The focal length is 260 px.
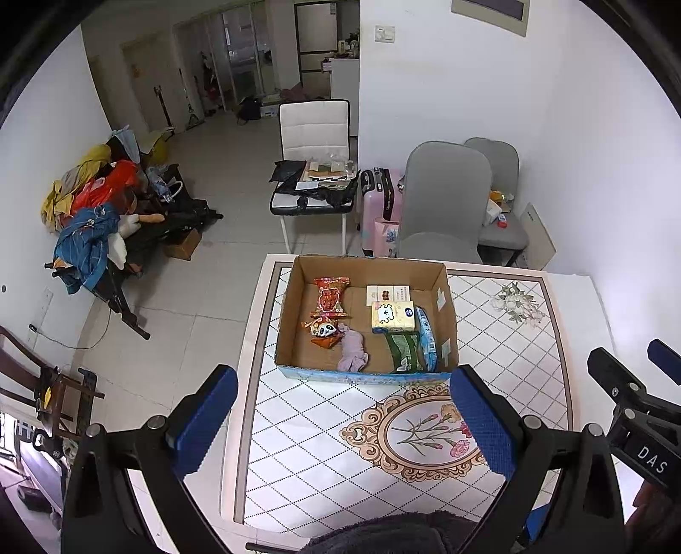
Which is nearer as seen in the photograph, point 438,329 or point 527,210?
point 438,329

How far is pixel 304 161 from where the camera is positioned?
139.8 cm

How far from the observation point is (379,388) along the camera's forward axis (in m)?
0.52

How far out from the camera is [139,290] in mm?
1516

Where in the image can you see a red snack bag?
[331,296]

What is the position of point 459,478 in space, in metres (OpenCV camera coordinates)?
(0.244, 0.390, 0.398)

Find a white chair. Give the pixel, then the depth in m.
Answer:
[315, 131], 1.278 m

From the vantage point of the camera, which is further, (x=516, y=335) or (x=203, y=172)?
(x=203, y=172)

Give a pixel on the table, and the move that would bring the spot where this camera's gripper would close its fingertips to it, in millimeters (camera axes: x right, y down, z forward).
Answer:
(532, 362), offset (488, 149, 392)

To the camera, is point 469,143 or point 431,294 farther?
point 469,143

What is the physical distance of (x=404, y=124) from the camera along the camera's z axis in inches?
43.81

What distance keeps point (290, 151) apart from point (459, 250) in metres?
1.09

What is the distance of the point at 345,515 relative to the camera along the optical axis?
37.1cm

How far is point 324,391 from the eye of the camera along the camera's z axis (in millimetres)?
514

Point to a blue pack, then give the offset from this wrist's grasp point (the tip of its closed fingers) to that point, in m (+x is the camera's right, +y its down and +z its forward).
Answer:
(427, 339), offset (0.183, 0.070, 0.405)

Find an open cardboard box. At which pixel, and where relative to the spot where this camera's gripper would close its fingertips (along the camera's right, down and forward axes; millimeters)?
(290, 332), offset (-109, 52, 403)

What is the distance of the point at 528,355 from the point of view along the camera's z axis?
53.3 centimetres

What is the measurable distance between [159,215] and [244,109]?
2656 mm

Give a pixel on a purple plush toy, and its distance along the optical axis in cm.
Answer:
(353, 350), 51.4 cm

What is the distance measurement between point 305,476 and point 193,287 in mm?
1471

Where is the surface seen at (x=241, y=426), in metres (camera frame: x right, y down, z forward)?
(-0.214, 0.287, 0.469)

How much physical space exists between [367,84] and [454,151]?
555mm

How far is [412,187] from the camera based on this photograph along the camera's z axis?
0.96 m
